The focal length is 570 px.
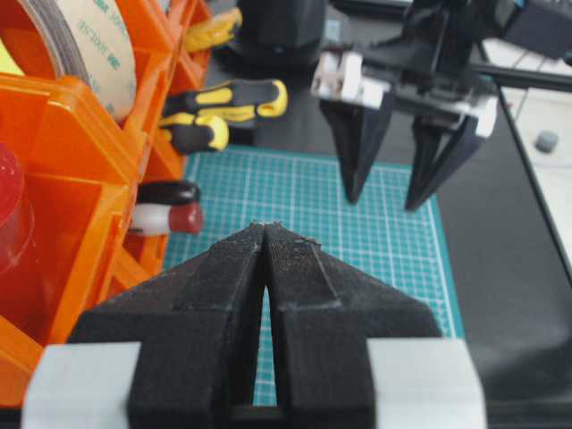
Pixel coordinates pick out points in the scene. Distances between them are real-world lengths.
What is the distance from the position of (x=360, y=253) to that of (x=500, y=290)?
0.447ft

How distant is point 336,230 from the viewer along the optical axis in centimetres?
56.5

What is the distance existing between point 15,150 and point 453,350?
21.7 cm

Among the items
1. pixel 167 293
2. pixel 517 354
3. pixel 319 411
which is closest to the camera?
pixel 319 411

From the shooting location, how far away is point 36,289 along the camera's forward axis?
0.694ft

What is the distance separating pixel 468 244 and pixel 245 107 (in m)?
0.296

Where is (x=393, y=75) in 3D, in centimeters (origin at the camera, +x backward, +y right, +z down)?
(-35.3, 7.3, -8.4)

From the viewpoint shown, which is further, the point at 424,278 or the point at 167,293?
the point at 424,278

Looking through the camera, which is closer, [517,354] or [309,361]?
[309,361]

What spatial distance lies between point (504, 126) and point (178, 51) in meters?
0.524

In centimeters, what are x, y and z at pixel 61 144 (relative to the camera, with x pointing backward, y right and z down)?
(-22.3, -8.4, -2.6)

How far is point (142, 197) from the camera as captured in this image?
0.346 meters

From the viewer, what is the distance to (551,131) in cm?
196.4

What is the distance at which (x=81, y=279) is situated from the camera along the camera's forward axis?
0.203 meters

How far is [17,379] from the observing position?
0.170 m

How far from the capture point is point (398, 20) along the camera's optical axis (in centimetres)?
89.7

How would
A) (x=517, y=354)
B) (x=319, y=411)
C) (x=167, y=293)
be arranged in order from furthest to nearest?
(x=517, y=354), (x=167, y=293), (x=319, y=411)

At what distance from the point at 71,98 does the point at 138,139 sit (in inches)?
1.84

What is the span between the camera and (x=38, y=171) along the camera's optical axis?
23.3 cm

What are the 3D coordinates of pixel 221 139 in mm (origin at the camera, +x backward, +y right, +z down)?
(-379, -36, -47)

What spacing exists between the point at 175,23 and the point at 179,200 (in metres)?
0.104

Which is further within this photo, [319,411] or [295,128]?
[295,128]

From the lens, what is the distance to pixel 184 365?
6.9cm
